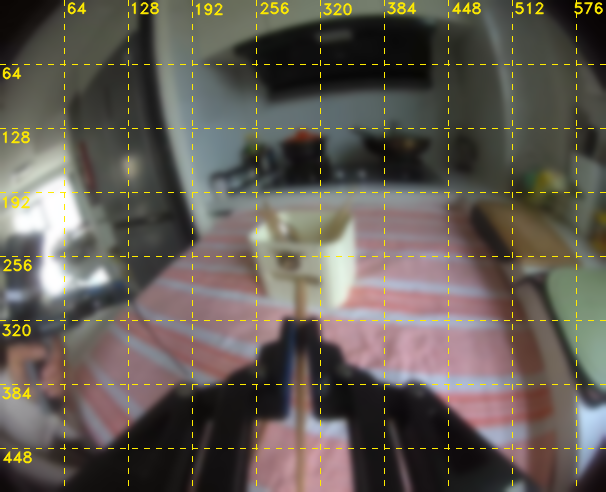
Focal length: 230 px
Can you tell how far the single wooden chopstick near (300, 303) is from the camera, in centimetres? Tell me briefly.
12.9 centimeters.
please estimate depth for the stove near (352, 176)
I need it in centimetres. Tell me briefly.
I'd say 88.8 centimeters.
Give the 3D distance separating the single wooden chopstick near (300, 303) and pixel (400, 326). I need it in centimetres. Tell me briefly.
Somewhere around 25.9 centimeters.
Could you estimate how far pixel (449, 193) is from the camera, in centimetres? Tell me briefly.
That's 62.6 centimeters.
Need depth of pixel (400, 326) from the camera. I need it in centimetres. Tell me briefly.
Roughly 32.3 centimeters.
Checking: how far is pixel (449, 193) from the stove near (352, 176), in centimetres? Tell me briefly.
~39.9 centimeters
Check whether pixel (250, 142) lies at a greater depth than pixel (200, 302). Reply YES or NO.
YES
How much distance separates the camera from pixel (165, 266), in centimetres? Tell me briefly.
Roughly 122.7 centimeters from the viewpoint.
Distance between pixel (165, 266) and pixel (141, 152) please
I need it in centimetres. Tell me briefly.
Best guess: 68.1 centimeters.
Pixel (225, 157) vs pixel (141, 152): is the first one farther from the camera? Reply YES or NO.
YES
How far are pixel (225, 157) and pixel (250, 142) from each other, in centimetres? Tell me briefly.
Around 22.4 centimeters.
